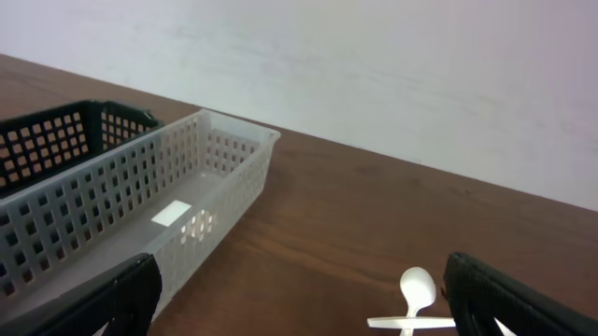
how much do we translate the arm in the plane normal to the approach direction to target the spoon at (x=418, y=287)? right: 12.9 centimetres, down: 18.1 centimetres
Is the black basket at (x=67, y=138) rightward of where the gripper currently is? nope
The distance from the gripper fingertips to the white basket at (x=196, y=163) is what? 37.3 centimetres
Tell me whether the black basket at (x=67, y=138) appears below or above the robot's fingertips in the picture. above
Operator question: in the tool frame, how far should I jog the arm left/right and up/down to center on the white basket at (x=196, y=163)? left: 14.6 centimetres, down: 10.7 centimetres
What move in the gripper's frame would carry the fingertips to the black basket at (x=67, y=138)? left: 28.7 centimetres, down: 5.3 centimetres, forward: 28.1 centimetres
